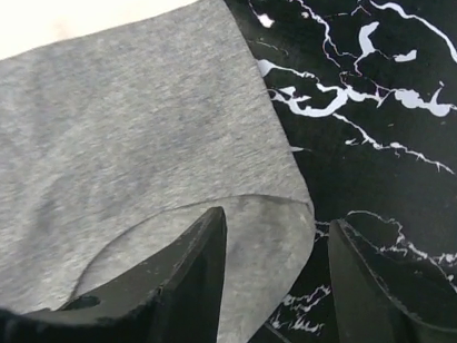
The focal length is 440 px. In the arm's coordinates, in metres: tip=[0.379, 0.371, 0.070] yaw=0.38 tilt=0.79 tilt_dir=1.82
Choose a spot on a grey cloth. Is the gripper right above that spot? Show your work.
Grey cloth: pixel (71, 154)
Spot straight below the gripper: (258, 203)
Error right in the image ~ -0.084 m
Error up in the image ~ 0.024 m
Image right, in the arm's axes = (cos(yaw), sin(yaw)) = (cos(0.38), sin(0.38)) = (0.929, 0.371)
Image up, in the arm's axes = (-sin(yaw), cos(yaw)) = (-0.371, 0.929)
Move = error right * image right + error up * image up = -0.084 * (0.929, 0.371) + 0.024 * (-0.371, 0.929) = (-0.087, -0.009) m
Target = tip + move = (0.379, 0.371) + (-0.087, -0.009) = (0.292, 0.362) m
Distance to move = sqrt((-0.087)**2 + (-0.009)**2) = 0.087 m
Lined up (within 0.02 m)? 0.087 >= 0.02, so no
